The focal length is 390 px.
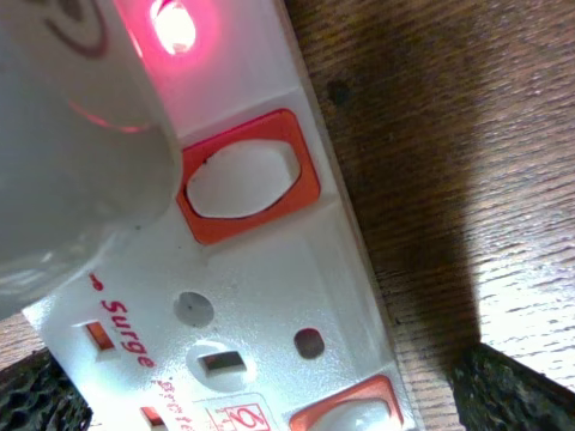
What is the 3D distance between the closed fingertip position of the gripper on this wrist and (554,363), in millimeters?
68

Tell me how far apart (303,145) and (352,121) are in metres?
0.021

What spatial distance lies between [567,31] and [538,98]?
1.1cm

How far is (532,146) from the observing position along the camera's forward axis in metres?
0.076

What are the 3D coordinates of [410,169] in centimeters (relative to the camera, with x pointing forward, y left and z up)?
(8.0, -2.5, 0.9)

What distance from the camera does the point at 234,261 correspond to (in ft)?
0.209

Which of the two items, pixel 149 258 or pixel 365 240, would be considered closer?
pixel 149 258

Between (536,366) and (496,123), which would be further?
(536,366)

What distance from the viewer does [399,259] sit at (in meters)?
0.088

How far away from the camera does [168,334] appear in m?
0.071

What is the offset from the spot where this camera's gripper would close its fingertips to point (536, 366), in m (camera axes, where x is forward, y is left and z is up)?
(0.002, -0.064, -0.003)

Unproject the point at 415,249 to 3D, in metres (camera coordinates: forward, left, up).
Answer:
(0.087, -0.028, -0.008)

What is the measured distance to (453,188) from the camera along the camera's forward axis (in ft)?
0.266

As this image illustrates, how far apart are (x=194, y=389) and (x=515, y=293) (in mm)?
73

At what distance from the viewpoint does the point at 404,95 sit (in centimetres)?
7.5

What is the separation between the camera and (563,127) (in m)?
0.074

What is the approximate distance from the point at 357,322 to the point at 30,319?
0.206ft

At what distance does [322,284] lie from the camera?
0.221 ft

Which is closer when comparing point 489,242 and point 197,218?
point 197,218

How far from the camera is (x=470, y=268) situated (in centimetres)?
8.8

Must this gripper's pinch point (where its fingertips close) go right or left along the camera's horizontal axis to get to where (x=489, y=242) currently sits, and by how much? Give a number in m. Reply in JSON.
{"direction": "right", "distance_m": 0.047}

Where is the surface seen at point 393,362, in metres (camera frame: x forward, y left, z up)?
(0.077, -0.021, -0.029)

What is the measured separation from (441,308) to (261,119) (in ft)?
0.210

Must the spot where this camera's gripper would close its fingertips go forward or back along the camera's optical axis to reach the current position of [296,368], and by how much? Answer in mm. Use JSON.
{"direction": "back", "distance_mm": 23}
